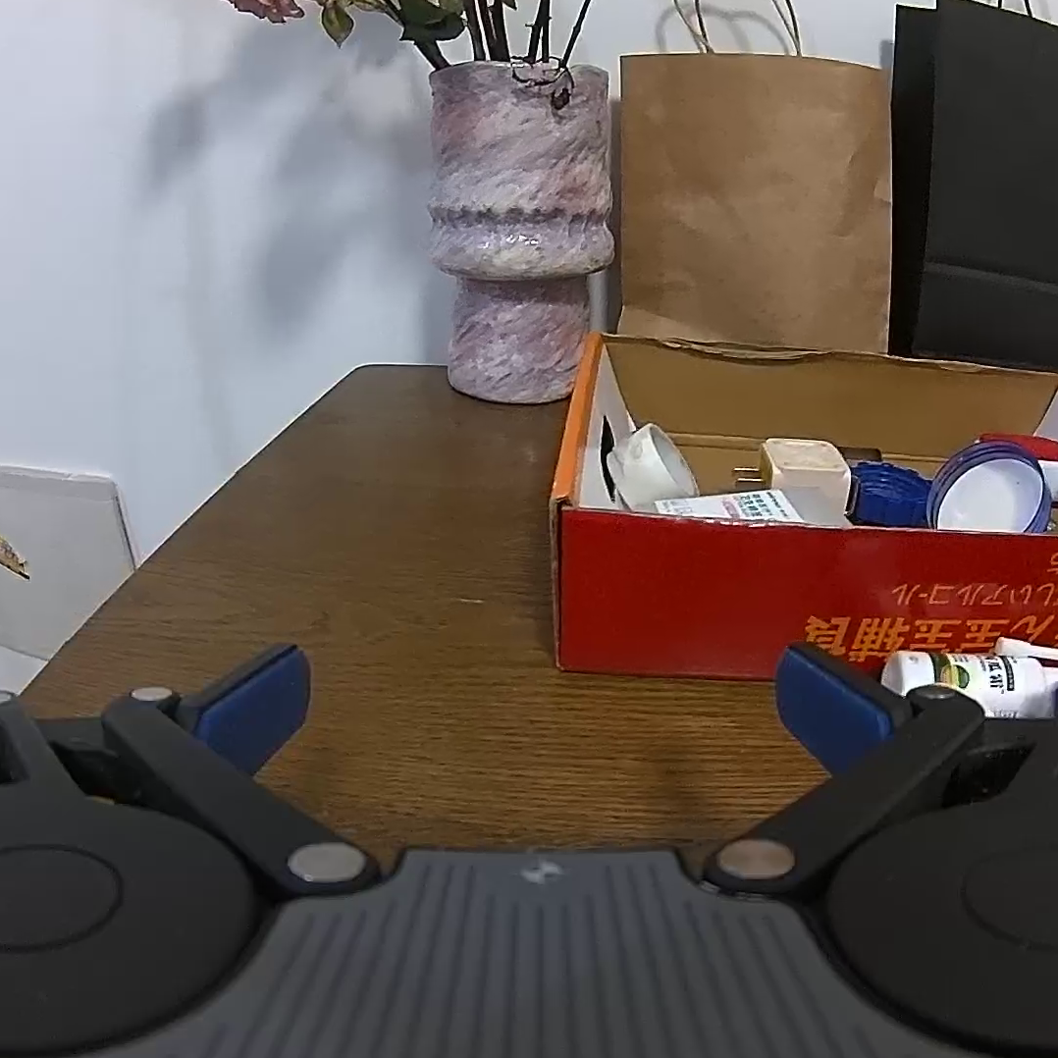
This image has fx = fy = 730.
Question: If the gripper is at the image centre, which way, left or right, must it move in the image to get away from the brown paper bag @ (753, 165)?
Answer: left

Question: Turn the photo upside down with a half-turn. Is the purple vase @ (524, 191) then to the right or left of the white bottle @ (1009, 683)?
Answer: right

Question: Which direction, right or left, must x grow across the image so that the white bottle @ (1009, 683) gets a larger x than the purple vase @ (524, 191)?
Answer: right

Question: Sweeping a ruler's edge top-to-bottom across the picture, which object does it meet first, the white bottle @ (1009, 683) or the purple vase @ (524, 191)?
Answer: the purple vase

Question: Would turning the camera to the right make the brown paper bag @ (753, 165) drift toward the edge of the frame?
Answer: no

